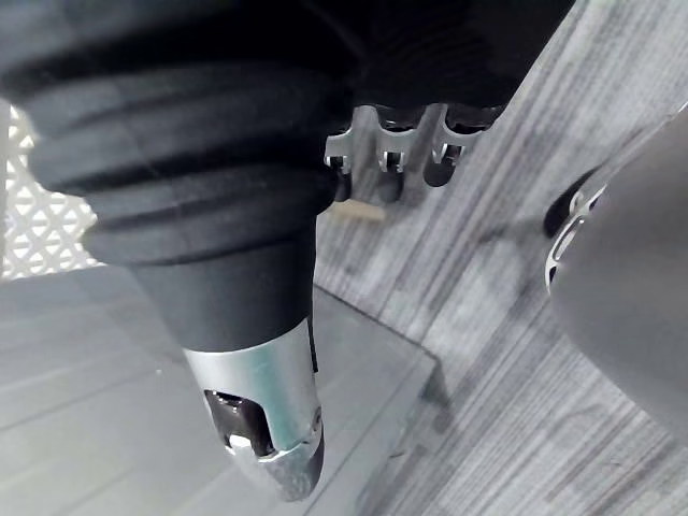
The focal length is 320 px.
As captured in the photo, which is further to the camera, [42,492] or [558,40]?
[558,40]

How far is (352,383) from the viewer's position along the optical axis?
0.443 metres

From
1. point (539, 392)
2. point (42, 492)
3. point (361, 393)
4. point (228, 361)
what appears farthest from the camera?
point (539, 392)

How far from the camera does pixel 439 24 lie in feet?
0.222

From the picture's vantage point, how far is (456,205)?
1.967ft

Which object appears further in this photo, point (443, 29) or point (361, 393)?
point (361, 393)

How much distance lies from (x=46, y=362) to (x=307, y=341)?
1.157 ft

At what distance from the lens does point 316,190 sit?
0.204 feet

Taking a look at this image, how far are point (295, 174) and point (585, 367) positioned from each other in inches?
26.93

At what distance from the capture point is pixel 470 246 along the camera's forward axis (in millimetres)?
600

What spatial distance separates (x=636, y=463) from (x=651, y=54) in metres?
0.653

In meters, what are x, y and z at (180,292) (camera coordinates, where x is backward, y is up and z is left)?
(-0.064, -0.005, 0.031)

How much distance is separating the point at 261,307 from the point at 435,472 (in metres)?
0.816

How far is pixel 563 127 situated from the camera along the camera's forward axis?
1.683 ft

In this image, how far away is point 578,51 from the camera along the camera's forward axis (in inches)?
19.30

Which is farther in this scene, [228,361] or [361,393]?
[361,393]

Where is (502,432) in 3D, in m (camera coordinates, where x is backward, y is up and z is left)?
(-0.633, -0.319, -0.327)

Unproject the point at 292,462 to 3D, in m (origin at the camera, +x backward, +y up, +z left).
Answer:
(-0.082, -0.049, 0.011)

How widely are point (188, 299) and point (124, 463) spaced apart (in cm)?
26.7

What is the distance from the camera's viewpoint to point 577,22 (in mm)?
485

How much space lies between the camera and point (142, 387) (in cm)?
31.5

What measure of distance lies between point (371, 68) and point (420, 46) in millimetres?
13

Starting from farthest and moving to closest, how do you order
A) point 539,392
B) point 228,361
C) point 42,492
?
point 539,392 > point 42,492 > point 228,361
